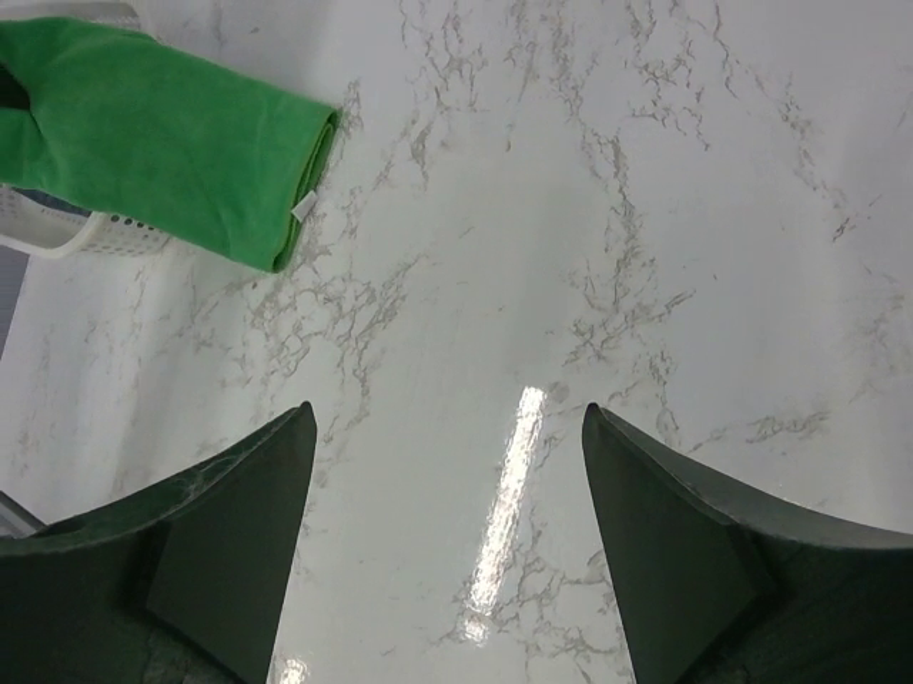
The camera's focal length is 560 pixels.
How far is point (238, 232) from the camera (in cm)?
45.7
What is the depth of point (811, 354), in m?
0.287
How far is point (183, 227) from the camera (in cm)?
45.7
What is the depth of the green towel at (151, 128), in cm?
44.8
